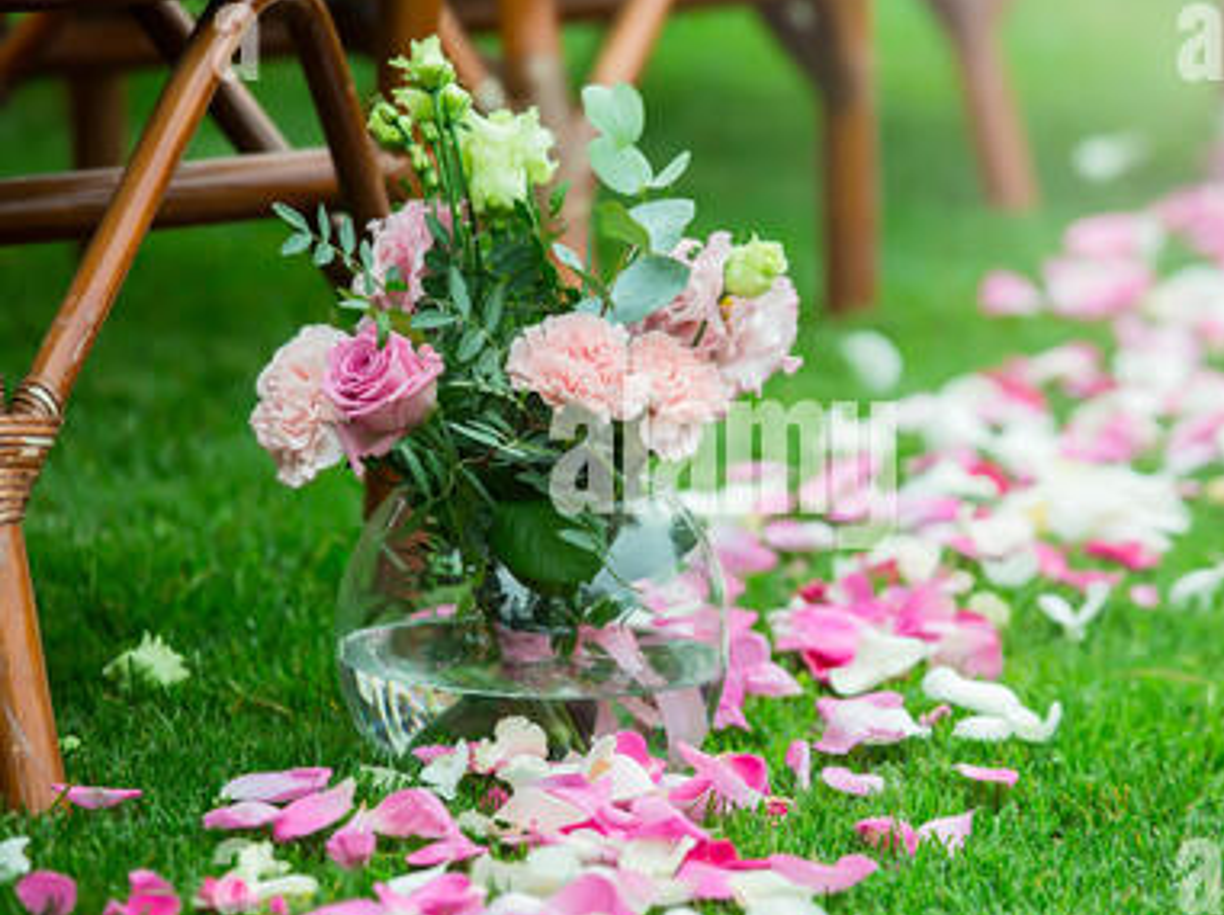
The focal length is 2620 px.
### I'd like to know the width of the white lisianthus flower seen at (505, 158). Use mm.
48 mm.

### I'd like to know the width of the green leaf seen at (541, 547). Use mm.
33 mm.

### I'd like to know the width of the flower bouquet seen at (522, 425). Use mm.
240 mm.

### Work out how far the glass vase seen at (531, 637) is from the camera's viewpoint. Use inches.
46.5 in.

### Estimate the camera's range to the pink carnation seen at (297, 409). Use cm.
112.8 cm.

